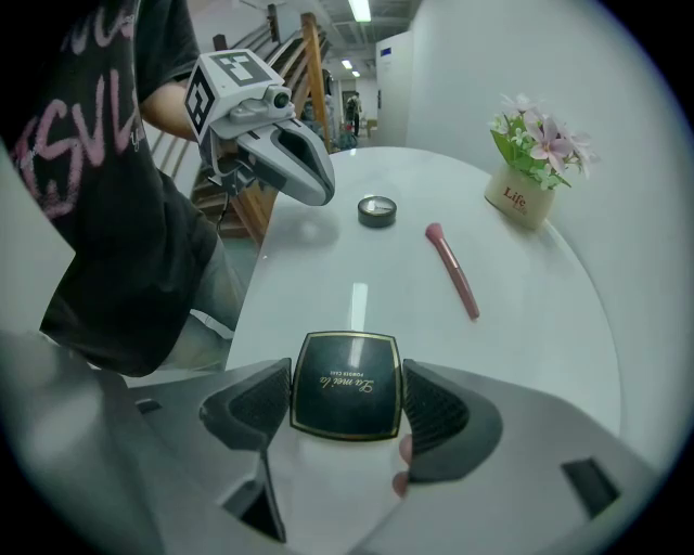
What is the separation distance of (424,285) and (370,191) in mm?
188

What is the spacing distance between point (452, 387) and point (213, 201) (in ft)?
6.20

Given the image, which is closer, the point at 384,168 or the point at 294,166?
the point at 294,166

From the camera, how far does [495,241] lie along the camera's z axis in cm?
17.3

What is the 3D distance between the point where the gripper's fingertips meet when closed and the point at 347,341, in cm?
1.4

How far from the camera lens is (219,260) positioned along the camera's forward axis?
0.36m

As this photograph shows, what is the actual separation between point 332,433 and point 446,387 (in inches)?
3.00

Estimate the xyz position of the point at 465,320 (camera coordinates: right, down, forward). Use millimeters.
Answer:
(105, 35, 122)

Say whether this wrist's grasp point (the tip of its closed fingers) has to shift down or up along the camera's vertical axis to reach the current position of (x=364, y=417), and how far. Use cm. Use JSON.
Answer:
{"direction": "down", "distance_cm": 3.6}

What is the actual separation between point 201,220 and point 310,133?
0.33 metres

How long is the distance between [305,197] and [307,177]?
0.02 m

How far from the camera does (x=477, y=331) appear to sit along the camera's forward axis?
116 mm

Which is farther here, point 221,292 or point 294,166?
point 221,292

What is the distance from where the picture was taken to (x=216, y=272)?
35.5 centimetres

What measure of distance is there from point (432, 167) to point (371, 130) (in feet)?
13.44

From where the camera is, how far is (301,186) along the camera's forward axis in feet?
0.45

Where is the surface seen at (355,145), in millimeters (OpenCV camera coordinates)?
(198, -2729, 2781)

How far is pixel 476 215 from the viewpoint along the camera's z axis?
205 millimetres

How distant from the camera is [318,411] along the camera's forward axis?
0.09m

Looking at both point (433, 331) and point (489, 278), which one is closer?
point (433, 331)

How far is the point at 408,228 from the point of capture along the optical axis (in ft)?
0.63

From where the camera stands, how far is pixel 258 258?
183mm

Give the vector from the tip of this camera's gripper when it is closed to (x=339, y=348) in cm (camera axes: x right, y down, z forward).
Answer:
(0.3, -0.5, 0.4)

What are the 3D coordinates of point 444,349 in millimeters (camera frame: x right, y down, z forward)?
(77, 54, 112)

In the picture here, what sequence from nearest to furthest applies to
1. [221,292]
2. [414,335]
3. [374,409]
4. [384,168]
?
[374,409]
[414,335]
[384,168]
[221,292]

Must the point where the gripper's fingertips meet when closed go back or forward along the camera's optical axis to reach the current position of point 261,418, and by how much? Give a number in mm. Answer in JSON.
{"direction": "back", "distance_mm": 36}

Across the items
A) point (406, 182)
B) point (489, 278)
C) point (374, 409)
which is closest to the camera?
point (374, 409)
